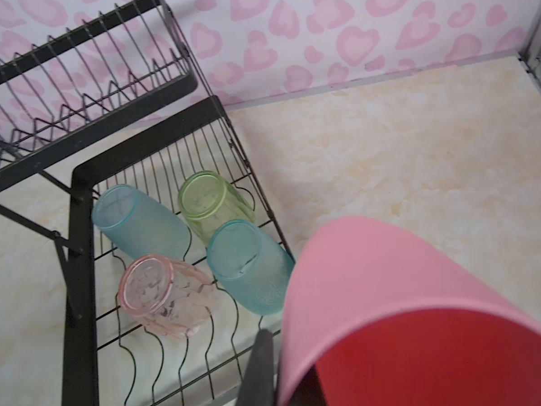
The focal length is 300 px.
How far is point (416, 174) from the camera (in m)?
0.443
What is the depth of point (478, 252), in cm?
36.9
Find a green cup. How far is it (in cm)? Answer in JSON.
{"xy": [212, 203], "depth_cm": 36.1}
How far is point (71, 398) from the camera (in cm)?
33.1
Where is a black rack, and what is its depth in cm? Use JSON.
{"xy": [152, 166], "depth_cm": 56.7}
